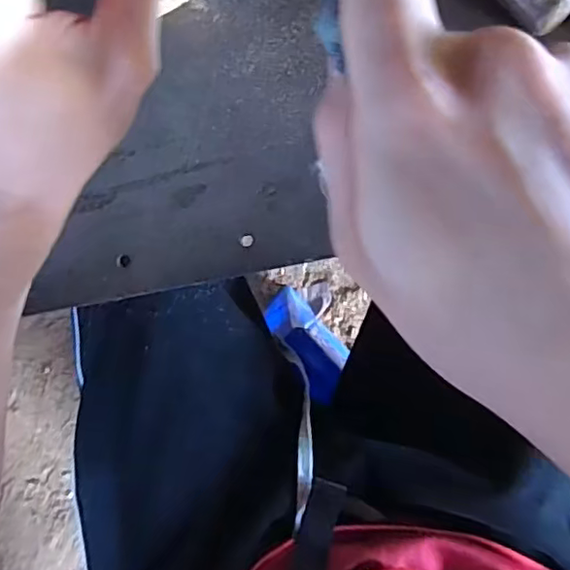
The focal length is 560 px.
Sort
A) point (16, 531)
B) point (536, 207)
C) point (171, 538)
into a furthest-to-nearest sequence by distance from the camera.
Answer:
1. point (16, 531)
2. point (171, 538)
3. point (536, 207)

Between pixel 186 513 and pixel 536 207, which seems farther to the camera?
pixel 186 513

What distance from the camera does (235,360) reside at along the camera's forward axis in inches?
18.74

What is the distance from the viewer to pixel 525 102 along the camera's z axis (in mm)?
119

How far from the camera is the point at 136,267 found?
1.045 feet

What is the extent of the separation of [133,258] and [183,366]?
0.155 meters

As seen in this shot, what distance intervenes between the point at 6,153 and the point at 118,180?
0.154 meters

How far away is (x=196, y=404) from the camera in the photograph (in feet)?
1.493

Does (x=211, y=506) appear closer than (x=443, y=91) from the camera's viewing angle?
No

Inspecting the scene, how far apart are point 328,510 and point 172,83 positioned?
1.033ft

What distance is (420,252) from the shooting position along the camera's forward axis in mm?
131

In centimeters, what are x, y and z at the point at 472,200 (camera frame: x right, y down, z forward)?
(4.0, -1.9, 12.2)

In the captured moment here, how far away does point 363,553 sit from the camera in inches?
17.21

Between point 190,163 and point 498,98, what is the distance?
22.4 cm

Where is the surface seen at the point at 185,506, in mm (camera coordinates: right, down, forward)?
(-73, 151, 444)

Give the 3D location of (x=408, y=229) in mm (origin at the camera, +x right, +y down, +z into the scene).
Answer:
(28, -14, 130)

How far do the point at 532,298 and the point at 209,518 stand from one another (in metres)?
0.374

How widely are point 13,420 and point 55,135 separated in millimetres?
1001

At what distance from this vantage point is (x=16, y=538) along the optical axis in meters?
1.037

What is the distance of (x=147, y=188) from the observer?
0.320 metres

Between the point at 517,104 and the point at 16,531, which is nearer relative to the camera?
the point at 517,104

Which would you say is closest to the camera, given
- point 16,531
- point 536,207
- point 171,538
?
point 536,207

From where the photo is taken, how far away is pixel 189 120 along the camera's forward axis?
0.315 meters
